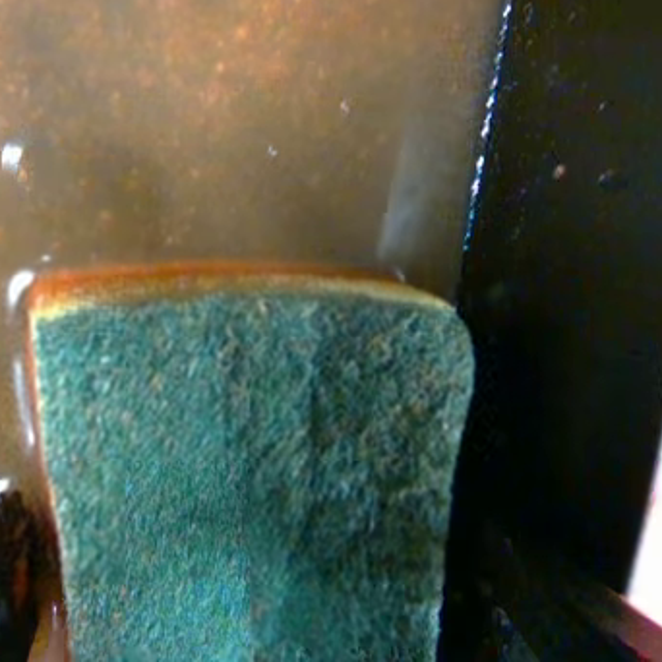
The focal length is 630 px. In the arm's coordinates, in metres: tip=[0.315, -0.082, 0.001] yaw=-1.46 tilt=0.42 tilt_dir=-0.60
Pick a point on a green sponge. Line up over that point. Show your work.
Green sponge: at (256, 390)
Spot straight below the gripper: (245, 537)
Offset right in the image: about -0.001 m
Offset up in the image: about 0.025 m
Image right, in the arm's axes = (cos(yaw), sin(yaw)) = (cos(-1.46), sin(-1.46)) = (0.111, -0.994)
Image up, in the arm's axes = (-sin(yaw), cos(yaw)) = (0.994, 0.111)
Move = offset right * image right + offset up * image up = -0.001 * (0.111, -0.994) + 0.025 * (0.994, 0.111) = (0.025, 0.004) m
Target = tip + move = (0.315, -0.082) + (0.025, 0.004) = (0.340, -0.078) m
Length of the move = sqrt(0.025^2 + 0.004^2) = 0.025 m
Already lined up (within 0.02 m)? 0.025 >= 0.02, so no
